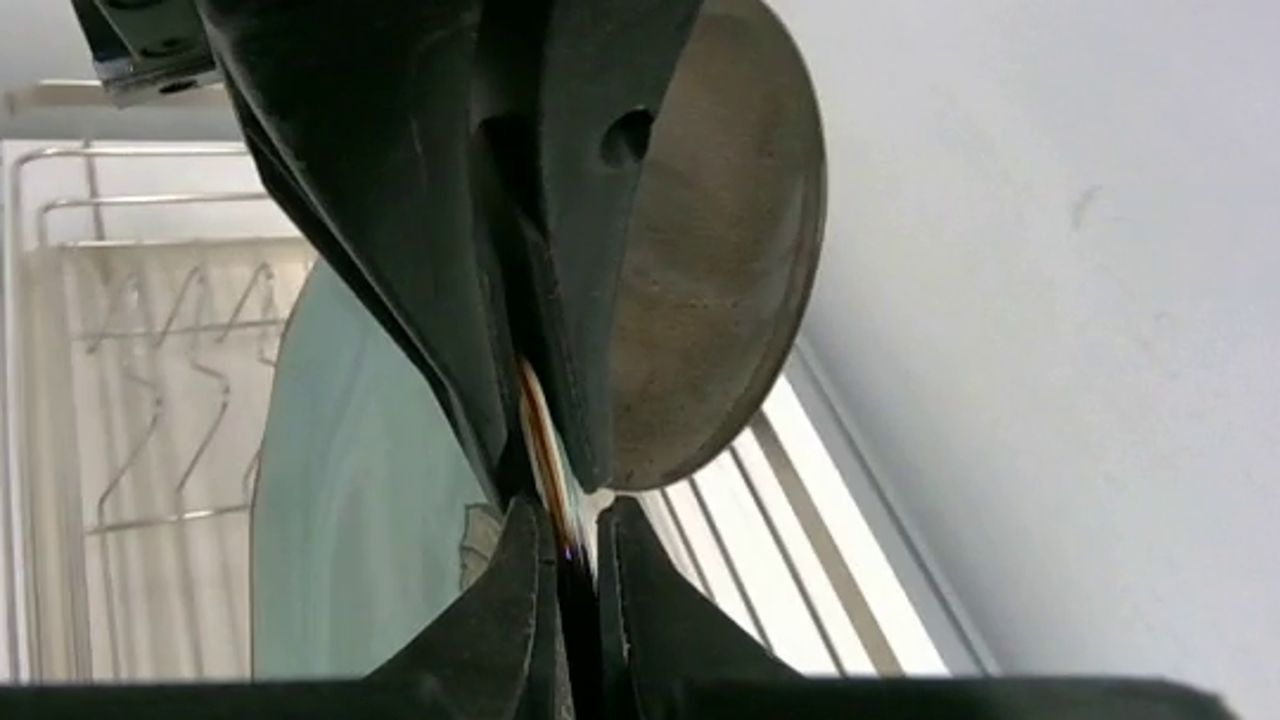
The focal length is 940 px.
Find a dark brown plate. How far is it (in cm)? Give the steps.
Position in the image: (736, 211)
Edges: (677, 480), (771, 11)
Span in the image = √((771 − 677)² + (480 − 11)²) = 478 px
Real span ≈ 19.9 cm
Distance from the camera = focal length × real span / span in the image = 940 × 19.9 / 478 = 39.1 cm
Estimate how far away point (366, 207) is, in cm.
10.8
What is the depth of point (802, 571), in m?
0.557
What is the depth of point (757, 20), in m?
0.381
